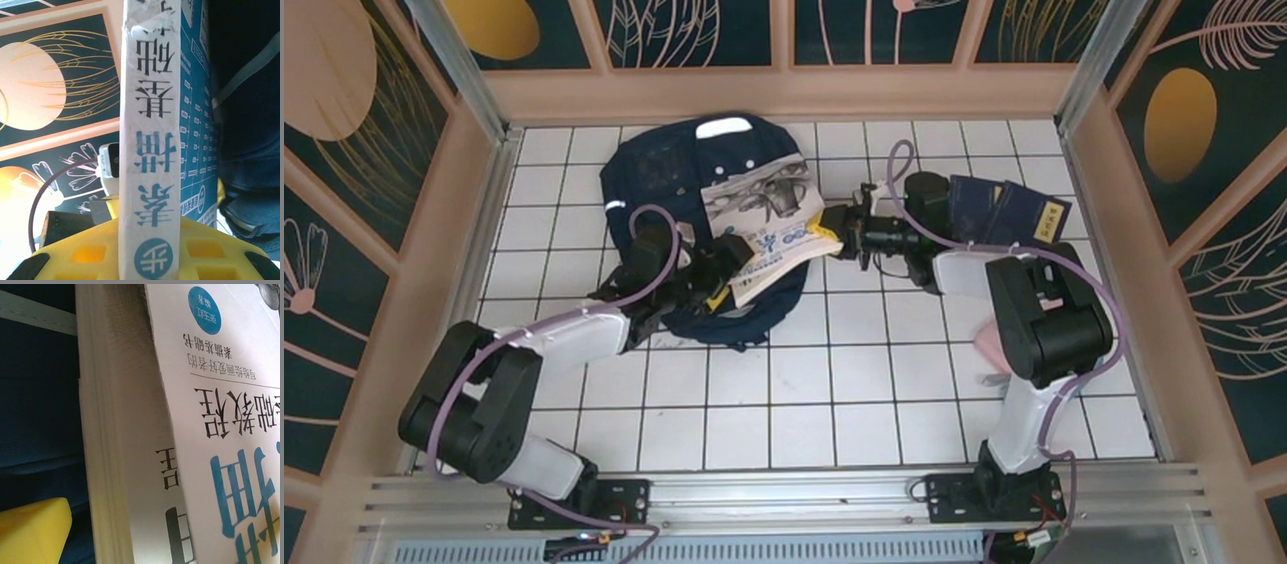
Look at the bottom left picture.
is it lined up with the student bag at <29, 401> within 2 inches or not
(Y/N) N
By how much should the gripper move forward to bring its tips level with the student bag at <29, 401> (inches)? around 0.9 inches
